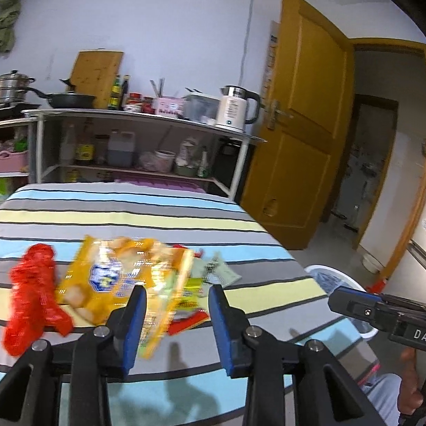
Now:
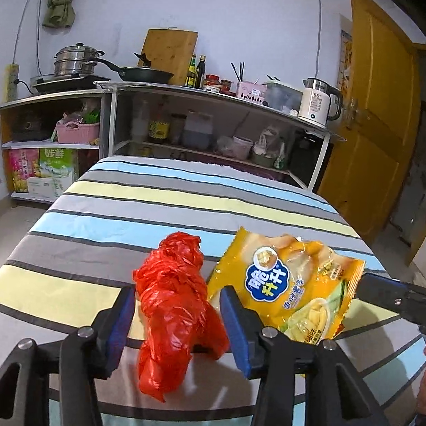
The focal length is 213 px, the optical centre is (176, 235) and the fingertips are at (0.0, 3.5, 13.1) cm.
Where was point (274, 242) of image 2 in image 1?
[112, 244]
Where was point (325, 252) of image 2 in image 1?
[156, 247]
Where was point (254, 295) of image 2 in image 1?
[94, 288]
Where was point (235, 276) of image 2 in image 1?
[82, 274]
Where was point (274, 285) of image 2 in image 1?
[110, 278]
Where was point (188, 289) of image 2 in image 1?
[39, 285]
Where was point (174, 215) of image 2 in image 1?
[62, 232]
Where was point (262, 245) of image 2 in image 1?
[102, 248]
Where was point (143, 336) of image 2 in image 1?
[9, 318]
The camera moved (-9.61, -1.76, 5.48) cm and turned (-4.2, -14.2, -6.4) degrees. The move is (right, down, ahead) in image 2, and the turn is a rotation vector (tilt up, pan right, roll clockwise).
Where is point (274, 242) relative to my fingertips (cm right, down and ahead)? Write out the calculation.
In image 1: (112, 244)
Lens distortion: too large to triangulate
Estimated depth ≈ 17.0 cm
Right of the camera ≈ 8.4 cm
Down from the camera ≈ 0.6 cm
Offset = (right, down, depth) - fingertips = (8.4, 0.6, 17.0) - (0.0, 3.5, 13.1) = (8.4, -2.9, 3.9) cm
Between the fingers? no
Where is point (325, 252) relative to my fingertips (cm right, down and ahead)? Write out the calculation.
In image 1: (156, 247)
Lens distortion: too large to triangulate
Estimated depth ≈ 14.9 cm
Right of the camera ≈ 12.8 cm
Down from the camera ≈ 1.5 cm
Offset = (right, down, depth) - fingertips = (12.8, 1.5, 14.9) - (0.0, 3.5, 13.1) = (12.8, -2.0, 1.8) cm
Between the fingers? no
